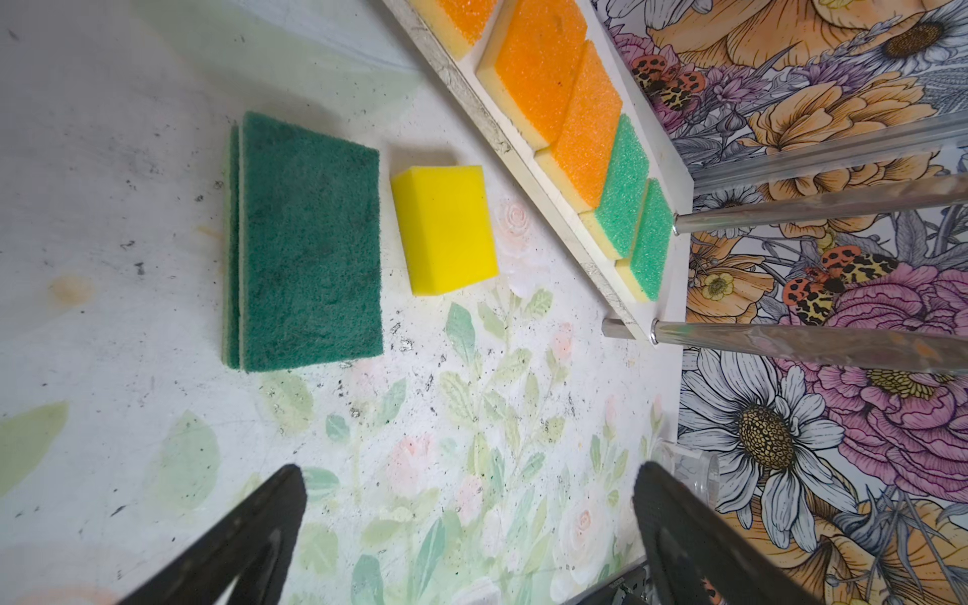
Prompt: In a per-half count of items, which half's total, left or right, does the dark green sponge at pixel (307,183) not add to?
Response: right

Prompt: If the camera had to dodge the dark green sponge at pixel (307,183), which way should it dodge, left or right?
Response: right

